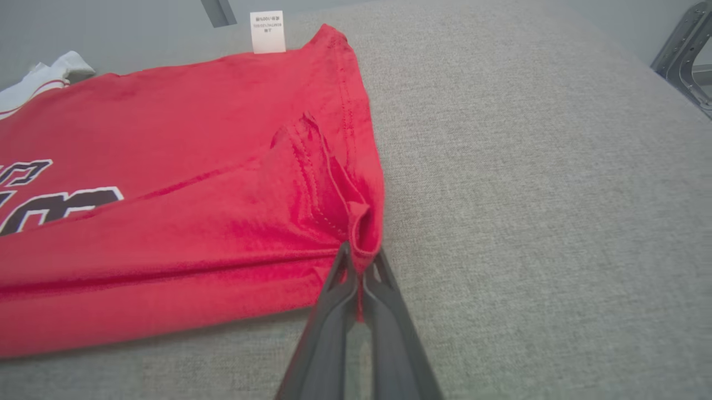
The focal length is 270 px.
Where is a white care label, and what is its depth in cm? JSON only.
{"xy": [265, 20], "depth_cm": 21.3}
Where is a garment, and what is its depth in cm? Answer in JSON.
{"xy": [196, 174], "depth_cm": 15.1}
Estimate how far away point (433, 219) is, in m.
0.130
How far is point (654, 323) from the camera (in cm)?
10.1
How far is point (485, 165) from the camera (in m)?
0.145
